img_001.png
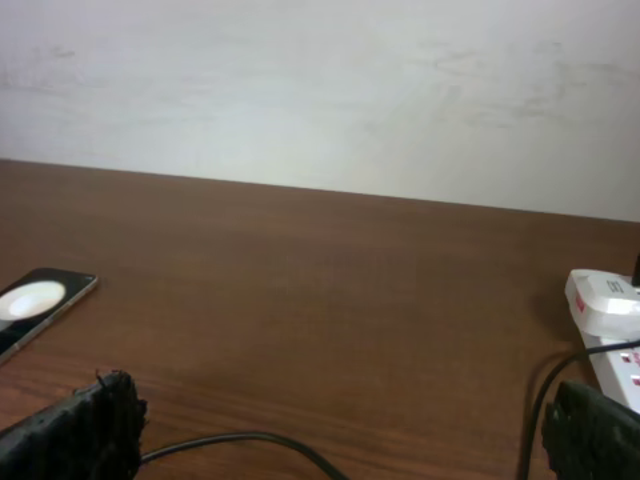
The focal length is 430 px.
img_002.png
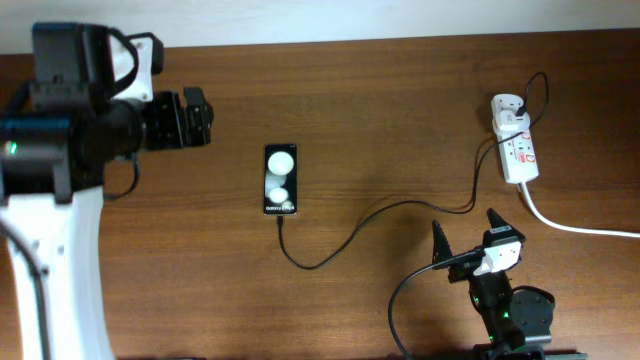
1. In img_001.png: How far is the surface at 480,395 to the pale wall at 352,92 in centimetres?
The distance is about 41.5 centimetres.
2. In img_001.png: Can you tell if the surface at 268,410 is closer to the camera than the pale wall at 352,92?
yep
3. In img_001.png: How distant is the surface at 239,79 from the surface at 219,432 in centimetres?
approx 47.4 centimetres
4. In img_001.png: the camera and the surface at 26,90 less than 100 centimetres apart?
yep
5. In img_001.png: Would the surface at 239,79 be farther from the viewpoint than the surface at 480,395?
yep
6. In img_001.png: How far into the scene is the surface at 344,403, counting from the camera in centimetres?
Looks like 30.8 centimetres.
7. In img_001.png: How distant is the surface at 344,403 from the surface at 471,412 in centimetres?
Around 8.9 centimetres, point to point.
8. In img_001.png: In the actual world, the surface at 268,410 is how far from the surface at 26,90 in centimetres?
That's roughly 67.9 centimetres.
